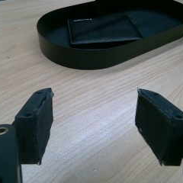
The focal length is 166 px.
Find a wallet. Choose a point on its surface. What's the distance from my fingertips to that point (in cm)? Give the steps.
Where the fingertips would meet: pixel (92, 102), depth: about 11.4 cm
Wallet: pixel (104, 29), depth: about 26.3 cm
Ahead = object depth - fingertip depth = 26.3 - 11.4 = 14.9 cm
Right of the fingertips: about 3.1 cm
Down from the fingertips: about -10.7 cm
Total distance = sqrt(ahead^2 + right^2 + down^2) = sqrt(14.9^2 + 3.1^2 + (-10.7)^2) = 18.6 cm
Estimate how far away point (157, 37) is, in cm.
24.6
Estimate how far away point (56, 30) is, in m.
0.30
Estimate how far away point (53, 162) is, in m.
0.14
